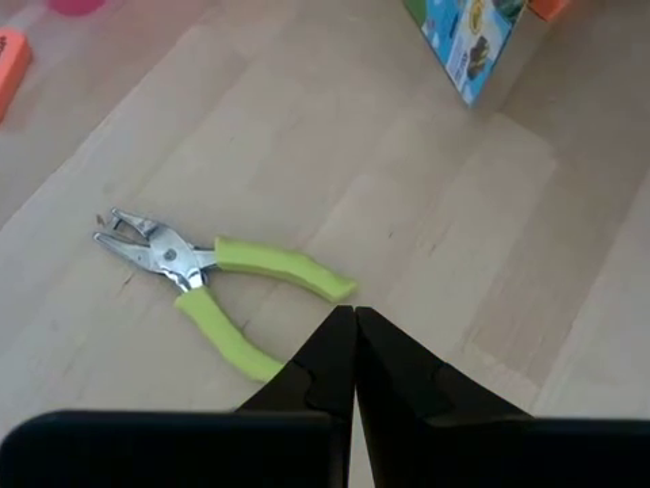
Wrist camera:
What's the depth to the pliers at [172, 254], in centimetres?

Close to 21.8 centimetres.

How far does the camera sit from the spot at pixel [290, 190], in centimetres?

The depth is 24.6 centimetres.

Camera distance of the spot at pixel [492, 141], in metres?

Around 0.264 metres.

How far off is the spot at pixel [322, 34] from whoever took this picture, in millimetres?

I'd estimate 278 millimetres.

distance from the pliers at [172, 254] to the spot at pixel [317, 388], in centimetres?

17.2 centimetres or so.

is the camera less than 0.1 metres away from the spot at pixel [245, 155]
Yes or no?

no

